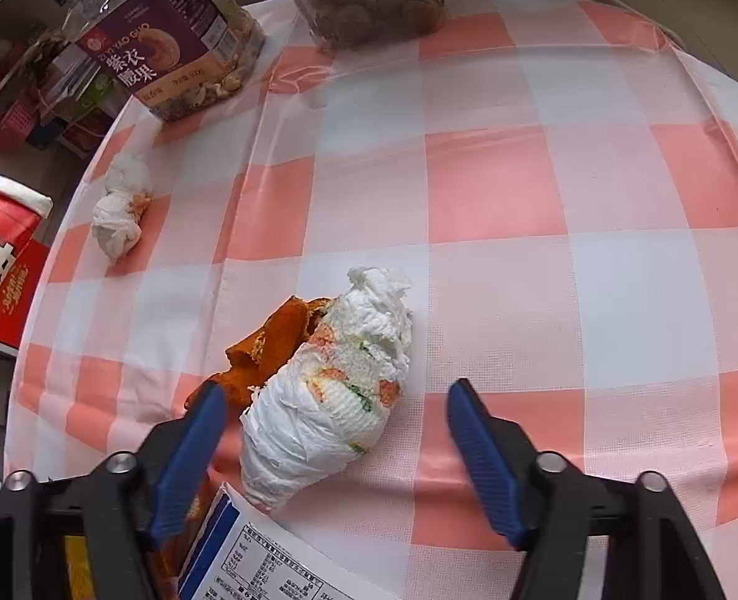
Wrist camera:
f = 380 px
what depth is the surface at (114, 40) at
Measure in meters. Answer in a sentence. -> In camera coordinates, the surface at (114, 40) has a depth of 0.173 m.
Depth estimate for the surface at (160, 252), please. Measure in meters. Answer in a sentence. -> The camera sees the surface at (160, 252) at a depth of 0.203 m.
Camera distance of the blue-and-white box located at (307, 587) in meters? Answer in a sentence. -> The distance between the lens and the blue-and-white box located at (307, 587) is 0.097 m.
So how far away from us is the surface at (414, 215) in this picture in meters? Answer in a sentence. -> As far as I can tell, the surface at (414, 215) is 0.154 m from the camera.
If I'm looking through this camera, how far away is the smaller tissue wad located at (120, 206) in meters? Answer in a sentence. -> Looking through the camera, the smaller tissue wad located at (120, 206) is about 0.200 m away.
i need the depth for the large crumpled white tissue wad located at (339, 388)
Measure in meters. Answer in a sentence. -> The large crumpled white tissue wad located at (339, 388) appears at a camera distance of 0.110 m.
What's the distance to the surface at (286, 397) from the camera position in meters? Answer in a sentence. -> As far as I can tell, the surface at (286, 397) is 0.109 m from the camera.
What's the camera's distance to the surface at (568, 137) in meters? Answer in a sentence. -> The surface at (568, 137) has a depth from the camera of 0.141 m.
